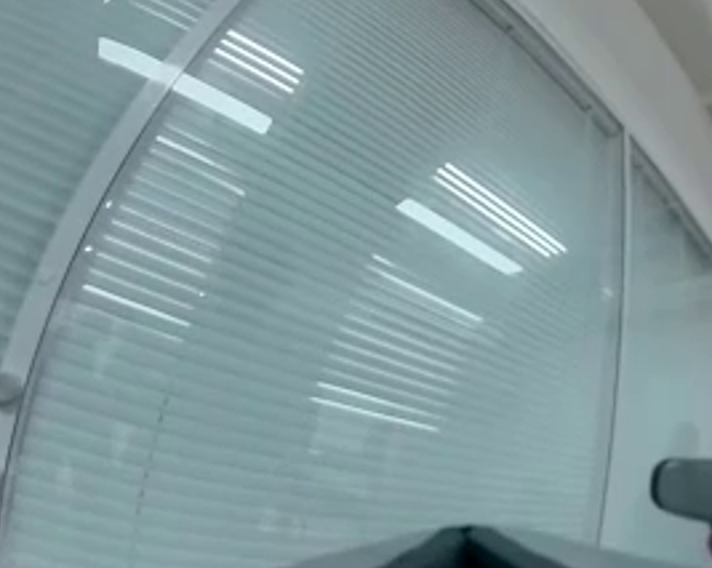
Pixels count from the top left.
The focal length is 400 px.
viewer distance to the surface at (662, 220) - 130.8 centimeters
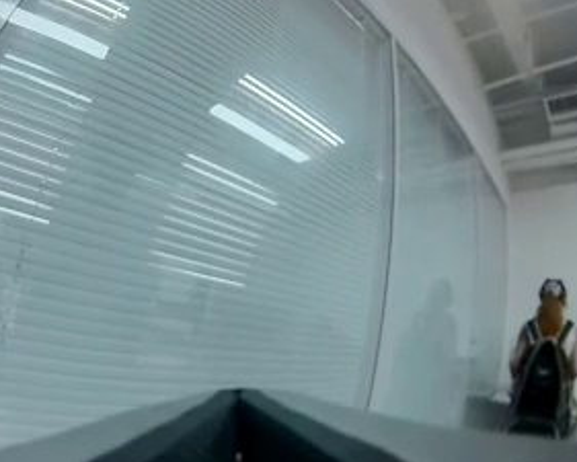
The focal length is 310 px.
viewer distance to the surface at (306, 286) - 81.1 centimeters
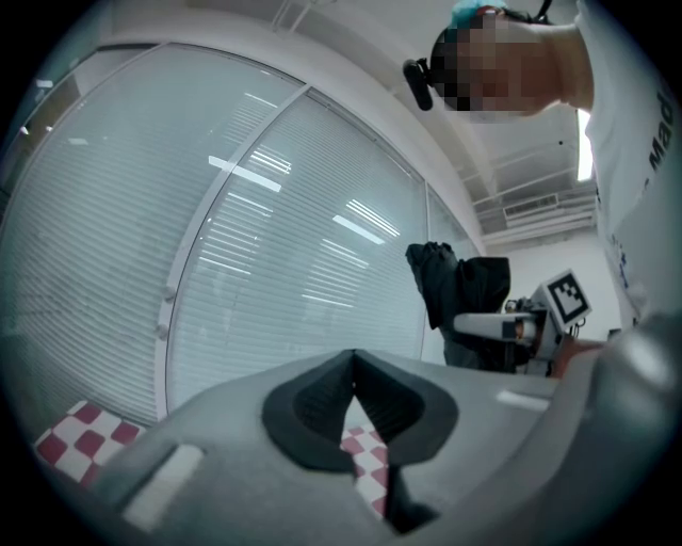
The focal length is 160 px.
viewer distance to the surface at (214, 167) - 42.7 centimeters
